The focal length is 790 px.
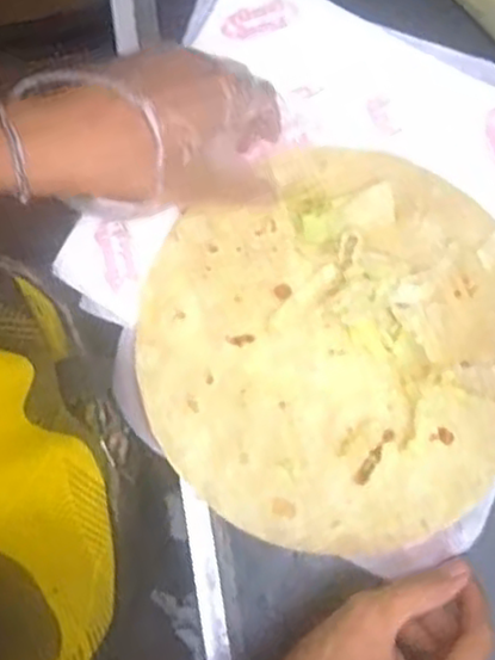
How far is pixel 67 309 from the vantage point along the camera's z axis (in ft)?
1.669

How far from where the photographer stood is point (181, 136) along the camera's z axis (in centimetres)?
43.7

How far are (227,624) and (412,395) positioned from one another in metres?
0.178

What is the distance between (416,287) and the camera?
0.507 metres

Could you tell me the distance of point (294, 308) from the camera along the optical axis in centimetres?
51.7

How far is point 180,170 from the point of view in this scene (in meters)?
0.443

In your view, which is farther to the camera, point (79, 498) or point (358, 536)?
point (358, 536)

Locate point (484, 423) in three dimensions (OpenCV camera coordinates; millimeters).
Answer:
(148, 56, 510)

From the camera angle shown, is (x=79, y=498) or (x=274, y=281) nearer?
(x=79, y=498)

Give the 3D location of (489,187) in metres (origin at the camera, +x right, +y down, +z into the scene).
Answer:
(0.162, -0.095, 0.520)

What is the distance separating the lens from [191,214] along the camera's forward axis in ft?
1.710

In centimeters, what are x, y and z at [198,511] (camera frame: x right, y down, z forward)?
(-3.0, 10.9, 51.6)

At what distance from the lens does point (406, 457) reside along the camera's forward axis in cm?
50.9

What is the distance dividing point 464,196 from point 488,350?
0.334ft

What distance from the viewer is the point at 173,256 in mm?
519

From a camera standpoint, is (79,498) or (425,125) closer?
(79,498)

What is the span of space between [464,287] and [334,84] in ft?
0.537

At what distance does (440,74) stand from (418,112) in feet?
0.109

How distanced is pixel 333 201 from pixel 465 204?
0.089 meters

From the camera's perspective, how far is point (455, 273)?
1.690 feet

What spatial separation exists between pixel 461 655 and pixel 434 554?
64mm
